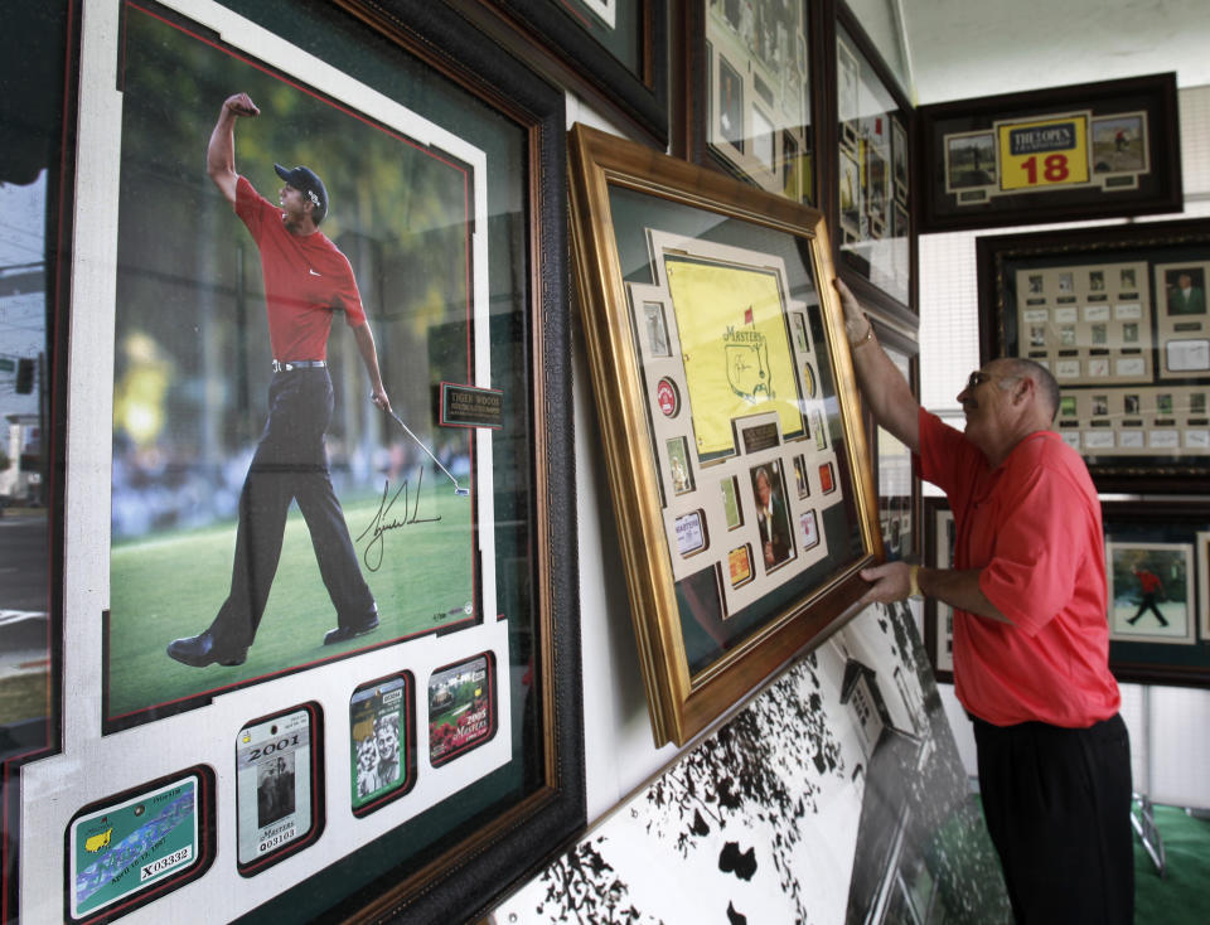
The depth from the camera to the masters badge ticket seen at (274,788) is 70 cm.
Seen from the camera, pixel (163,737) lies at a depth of 63 cm.
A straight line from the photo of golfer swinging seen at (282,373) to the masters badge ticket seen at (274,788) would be 32 cm long.
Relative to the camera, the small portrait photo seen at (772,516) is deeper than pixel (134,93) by 91 cm.
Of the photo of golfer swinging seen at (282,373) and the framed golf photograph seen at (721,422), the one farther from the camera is the framed golf photograph.
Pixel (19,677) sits 55 cm from the camera.
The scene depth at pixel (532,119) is 102 cm.
